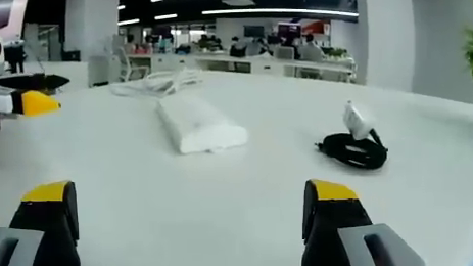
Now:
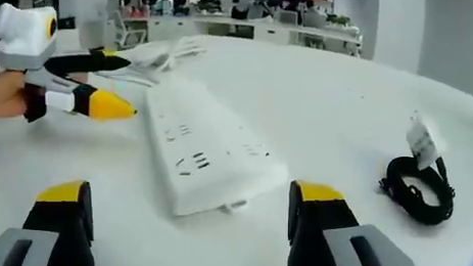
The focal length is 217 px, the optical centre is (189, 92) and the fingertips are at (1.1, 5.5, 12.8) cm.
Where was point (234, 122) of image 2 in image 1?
[228, 128]
